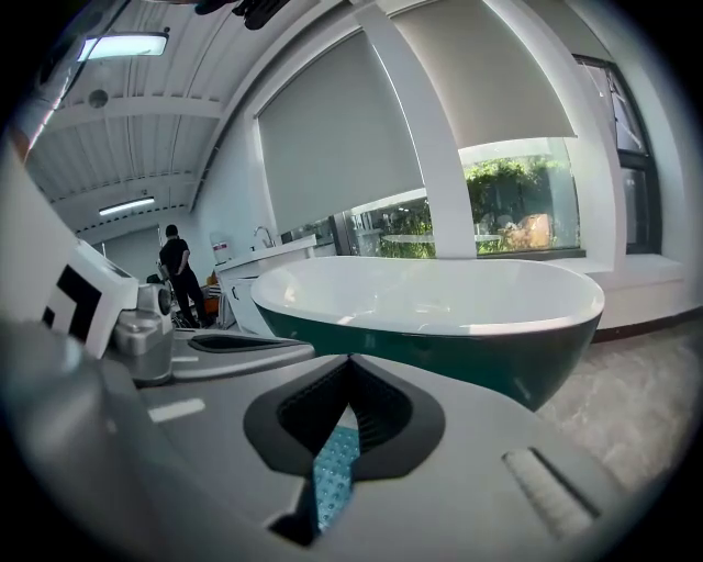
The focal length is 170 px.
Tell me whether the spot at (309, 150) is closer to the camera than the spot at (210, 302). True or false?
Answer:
true
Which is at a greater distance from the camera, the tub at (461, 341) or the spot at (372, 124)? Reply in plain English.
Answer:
I think the spot at (372, 124).
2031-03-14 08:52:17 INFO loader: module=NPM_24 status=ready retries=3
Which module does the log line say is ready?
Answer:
The log line says module NPM_24 is ready.
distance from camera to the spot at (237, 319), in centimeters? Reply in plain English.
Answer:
Around 147.1 cm.
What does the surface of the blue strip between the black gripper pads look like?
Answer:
Dotted with small bumps
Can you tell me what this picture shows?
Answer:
A fisheye view past a grey gripper with black pads shows a green and white bathtub by windows with blinds, with someone in dark clothes standing further back.
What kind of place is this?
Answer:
An indoor room with large windows
